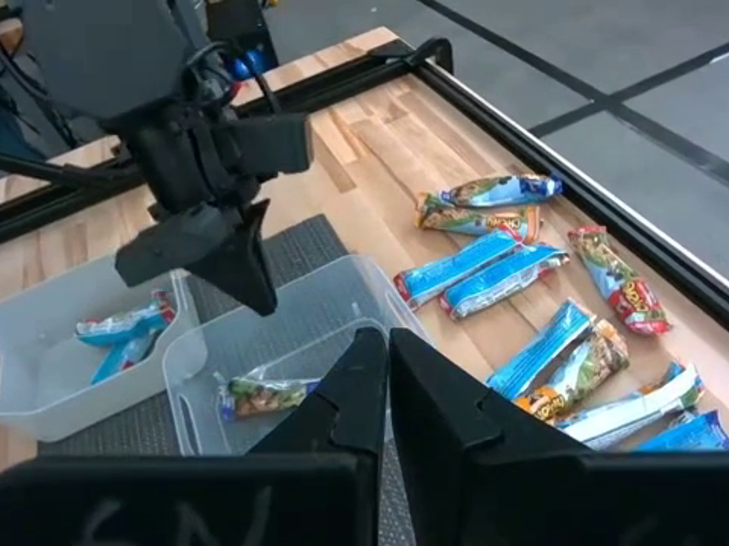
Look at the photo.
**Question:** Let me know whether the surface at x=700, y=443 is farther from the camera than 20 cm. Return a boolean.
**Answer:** True

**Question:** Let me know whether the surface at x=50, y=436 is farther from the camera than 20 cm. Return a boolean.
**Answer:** True

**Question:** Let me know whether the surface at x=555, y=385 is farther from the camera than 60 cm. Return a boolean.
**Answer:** False

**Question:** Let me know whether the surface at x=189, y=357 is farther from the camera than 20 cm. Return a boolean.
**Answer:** True

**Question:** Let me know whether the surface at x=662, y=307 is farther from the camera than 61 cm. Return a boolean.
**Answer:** False

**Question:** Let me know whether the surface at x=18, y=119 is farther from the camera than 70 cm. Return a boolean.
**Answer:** True

